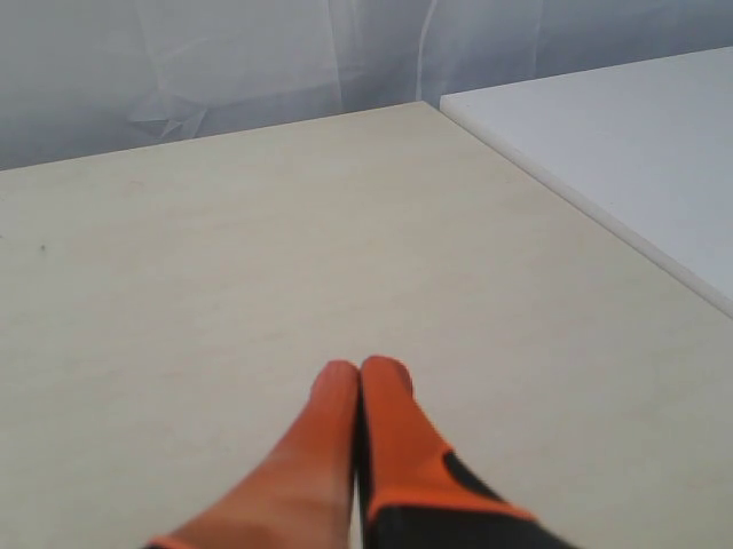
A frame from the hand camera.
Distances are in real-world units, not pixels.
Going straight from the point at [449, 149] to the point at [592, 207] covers 176mm.
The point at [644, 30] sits 817mm from the camera.
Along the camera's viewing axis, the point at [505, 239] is 471mm out.
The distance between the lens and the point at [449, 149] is 612mm.
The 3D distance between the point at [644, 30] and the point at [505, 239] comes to 542mm.
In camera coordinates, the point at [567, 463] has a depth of 302mm.
